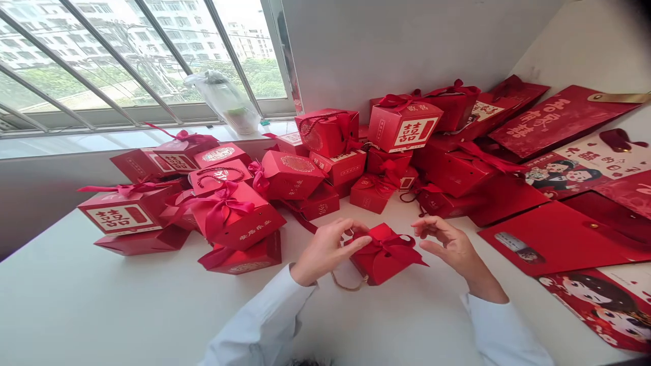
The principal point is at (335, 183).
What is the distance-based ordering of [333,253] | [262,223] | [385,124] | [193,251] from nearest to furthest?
1. [333,253]
2. [262,223]
3. [385,124]
4. [193,251]

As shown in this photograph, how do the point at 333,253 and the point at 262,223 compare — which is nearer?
the point at 333,253

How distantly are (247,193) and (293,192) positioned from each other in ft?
0.262

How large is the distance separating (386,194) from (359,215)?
11.1 centimetres

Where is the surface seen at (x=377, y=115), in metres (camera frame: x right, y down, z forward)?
(0.081, -0.176, 0.314)

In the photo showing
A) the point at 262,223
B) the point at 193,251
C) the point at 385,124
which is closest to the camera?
the point at 262,223

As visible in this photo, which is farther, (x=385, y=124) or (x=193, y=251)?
(x=193, y=251)

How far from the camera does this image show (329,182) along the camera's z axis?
36.8 centimetres

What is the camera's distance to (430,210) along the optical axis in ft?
1.325

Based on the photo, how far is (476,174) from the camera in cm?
29.3

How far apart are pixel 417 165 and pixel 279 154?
339mm

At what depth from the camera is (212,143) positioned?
0.394m

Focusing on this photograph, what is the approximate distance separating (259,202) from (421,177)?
1.265 ft

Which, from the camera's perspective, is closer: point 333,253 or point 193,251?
point 333,253

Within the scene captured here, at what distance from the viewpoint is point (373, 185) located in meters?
0.372

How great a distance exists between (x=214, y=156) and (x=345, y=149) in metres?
0.284

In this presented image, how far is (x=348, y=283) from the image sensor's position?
296 mm

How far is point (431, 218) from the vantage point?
25.4cm

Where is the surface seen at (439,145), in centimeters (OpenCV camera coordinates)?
(23.0, -11.2, 35.8)

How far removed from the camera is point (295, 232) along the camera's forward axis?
1.428 feet

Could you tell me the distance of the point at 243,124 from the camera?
1.448ft

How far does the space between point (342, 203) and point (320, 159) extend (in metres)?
0.183

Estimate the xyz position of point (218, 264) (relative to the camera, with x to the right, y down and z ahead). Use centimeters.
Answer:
(-18.5, 16.9, 25.2)
